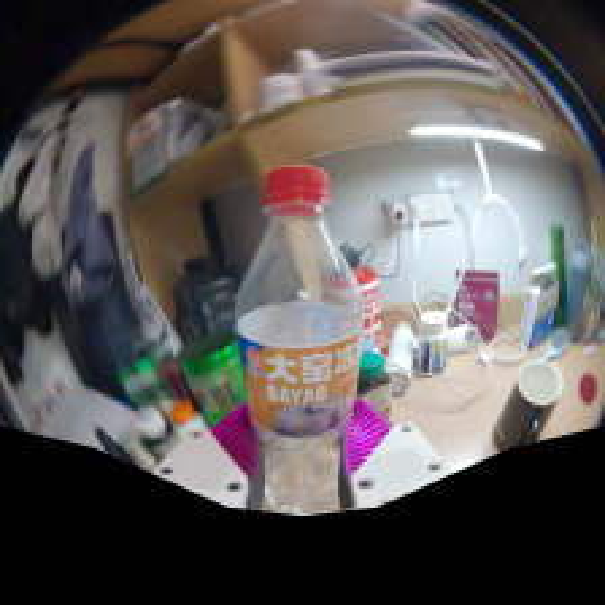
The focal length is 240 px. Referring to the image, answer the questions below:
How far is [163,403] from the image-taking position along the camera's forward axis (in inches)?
13.69

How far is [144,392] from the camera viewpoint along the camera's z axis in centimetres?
33.2

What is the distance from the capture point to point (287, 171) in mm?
78

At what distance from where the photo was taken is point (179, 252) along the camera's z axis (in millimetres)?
579

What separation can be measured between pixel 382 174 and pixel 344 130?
0.736ft

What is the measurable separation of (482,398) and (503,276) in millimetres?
430

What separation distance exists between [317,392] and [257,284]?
0.146ft

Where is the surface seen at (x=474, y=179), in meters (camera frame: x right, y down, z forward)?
(0.465, -0.332, 0.446)

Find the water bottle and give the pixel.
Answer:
[298,338]

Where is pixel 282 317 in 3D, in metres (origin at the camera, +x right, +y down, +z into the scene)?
(-0.007, 0.005, 0.077)

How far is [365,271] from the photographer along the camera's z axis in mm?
474

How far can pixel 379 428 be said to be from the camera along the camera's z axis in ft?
0.30

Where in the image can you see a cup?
[533,398]

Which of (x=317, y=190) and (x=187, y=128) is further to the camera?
(x=187, y=128)

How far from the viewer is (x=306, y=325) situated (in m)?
0.08

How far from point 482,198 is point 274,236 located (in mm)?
674

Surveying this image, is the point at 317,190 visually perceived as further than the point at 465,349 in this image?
No

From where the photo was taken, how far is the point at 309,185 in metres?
0.08

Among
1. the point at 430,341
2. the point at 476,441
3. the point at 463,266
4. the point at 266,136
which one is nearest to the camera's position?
the point at 476,441
